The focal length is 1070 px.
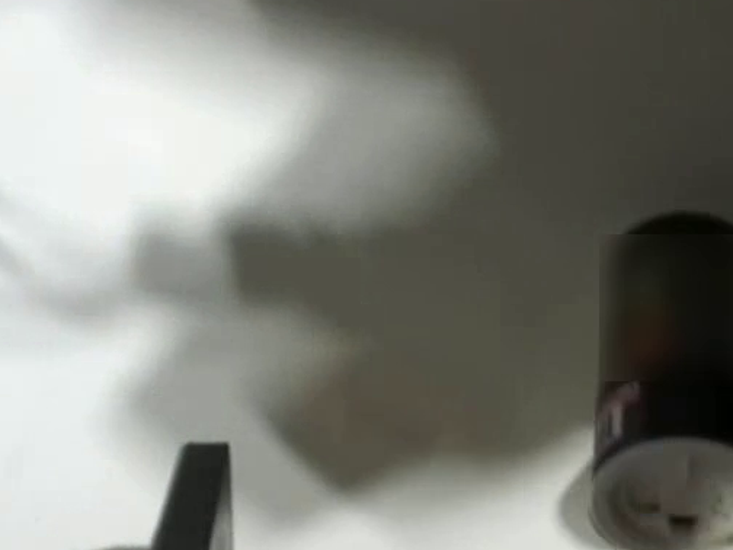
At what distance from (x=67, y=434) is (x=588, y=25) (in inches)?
9.70

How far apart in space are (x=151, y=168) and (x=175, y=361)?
77mm

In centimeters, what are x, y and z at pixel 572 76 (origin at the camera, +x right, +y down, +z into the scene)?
(5.4, -5.2, 28.7)

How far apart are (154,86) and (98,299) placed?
0.284 ft

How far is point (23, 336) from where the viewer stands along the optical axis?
1.243 feet

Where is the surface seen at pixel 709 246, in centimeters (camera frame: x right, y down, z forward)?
(9.1, -0.7, 28.9)

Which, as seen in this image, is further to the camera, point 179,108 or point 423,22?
point 179,108

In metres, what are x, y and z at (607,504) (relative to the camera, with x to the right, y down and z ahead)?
(0.055, 0.053, 0.246)

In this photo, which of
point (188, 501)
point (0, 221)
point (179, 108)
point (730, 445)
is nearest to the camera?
point (188, 501)

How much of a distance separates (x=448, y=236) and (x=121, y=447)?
0.16 meters

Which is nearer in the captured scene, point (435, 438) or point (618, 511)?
point (618, 511)

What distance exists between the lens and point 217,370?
371mm

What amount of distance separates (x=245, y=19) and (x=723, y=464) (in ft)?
0.55

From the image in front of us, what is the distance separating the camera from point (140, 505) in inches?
16.54

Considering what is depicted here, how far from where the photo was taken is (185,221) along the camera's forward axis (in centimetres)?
33.6

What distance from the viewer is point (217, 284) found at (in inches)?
13.72

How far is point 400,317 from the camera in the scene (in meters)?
0.34

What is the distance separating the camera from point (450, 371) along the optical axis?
1.152ft

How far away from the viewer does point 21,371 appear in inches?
15.32

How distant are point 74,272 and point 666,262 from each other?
0.629ft

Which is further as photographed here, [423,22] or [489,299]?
[489,299]

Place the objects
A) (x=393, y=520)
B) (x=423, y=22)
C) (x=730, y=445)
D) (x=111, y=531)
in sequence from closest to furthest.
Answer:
1. (x=730, y=445)
2. (x=423, y=22)
3. (x=393, y=520)
4. (x=111, y=531)

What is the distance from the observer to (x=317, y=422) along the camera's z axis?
37.6cm
